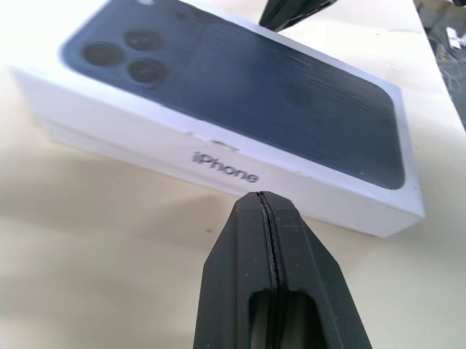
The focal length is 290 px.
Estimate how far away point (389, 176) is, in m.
0.12
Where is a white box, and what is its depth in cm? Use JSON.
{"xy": [88, 114], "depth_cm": 10.7}
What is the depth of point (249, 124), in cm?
11.1
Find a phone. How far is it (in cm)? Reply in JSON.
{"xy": [170, 52], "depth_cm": 12.1}
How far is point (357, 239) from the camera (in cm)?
14.8
